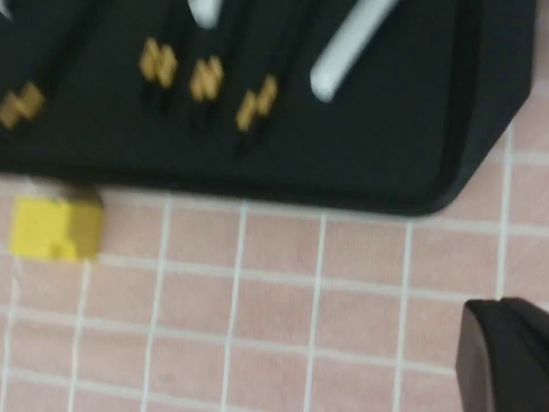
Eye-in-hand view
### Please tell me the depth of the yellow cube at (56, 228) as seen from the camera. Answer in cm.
It's about 30.1 cm away.

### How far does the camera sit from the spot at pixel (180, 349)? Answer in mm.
Roughly 312 mm from the viewpoint.

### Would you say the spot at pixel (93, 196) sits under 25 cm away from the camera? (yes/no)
no

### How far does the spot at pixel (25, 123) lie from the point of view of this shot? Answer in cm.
It's roughly 34.6 cm from the lens.

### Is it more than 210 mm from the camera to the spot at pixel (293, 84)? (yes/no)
yes

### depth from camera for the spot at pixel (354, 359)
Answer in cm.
Around 29.1 cm.

